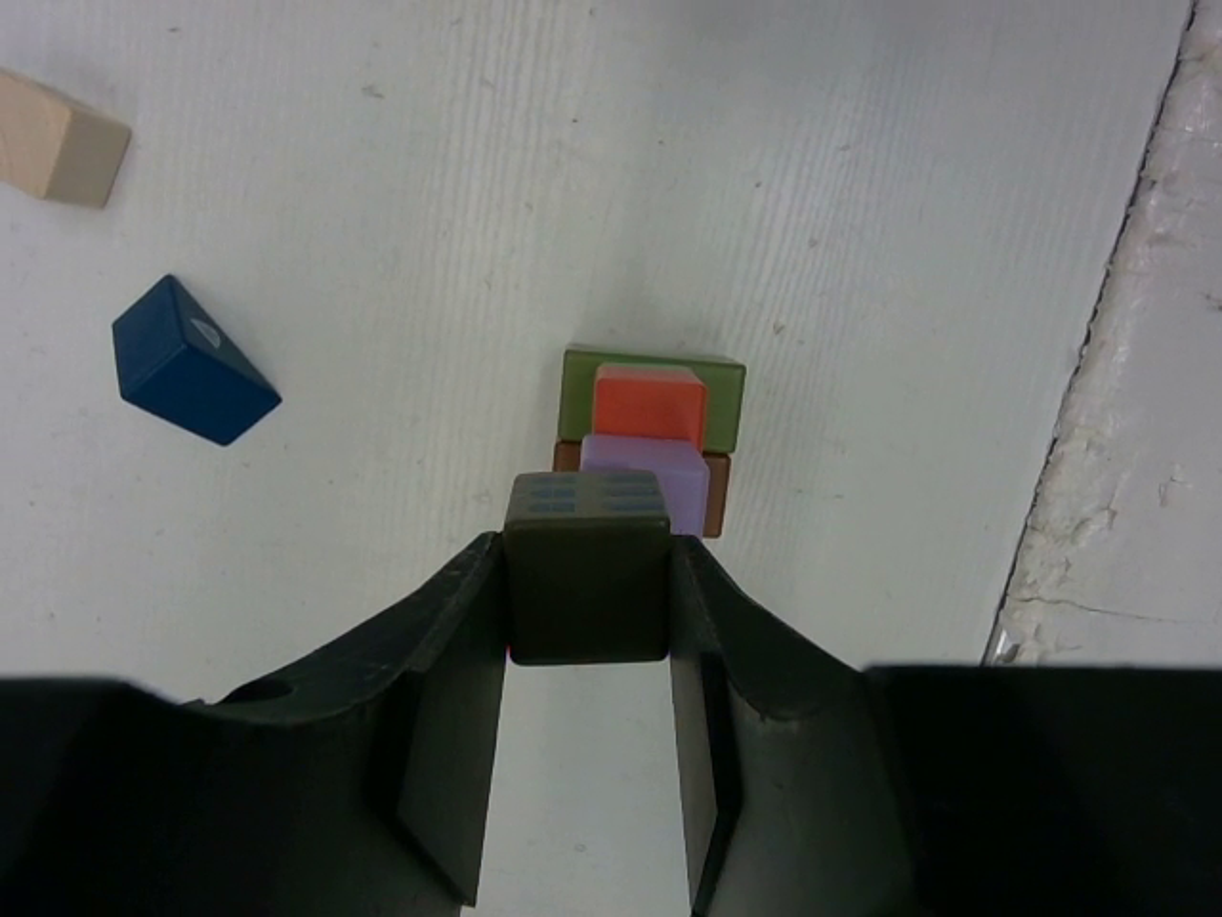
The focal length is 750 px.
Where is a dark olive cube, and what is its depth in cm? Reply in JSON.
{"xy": [589, 512], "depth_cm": 14.2}
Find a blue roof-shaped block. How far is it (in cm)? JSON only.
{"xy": [191, 363], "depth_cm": 24.0}
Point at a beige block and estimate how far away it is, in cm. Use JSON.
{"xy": [58, 138], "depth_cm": 22.0}
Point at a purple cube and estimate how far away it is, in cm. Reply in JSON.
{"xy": [684, 499], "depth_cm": 18.2}
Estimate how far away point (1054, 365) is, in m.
0.274
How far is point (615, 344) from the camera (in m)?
0.268
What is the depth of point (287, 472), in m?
0.275
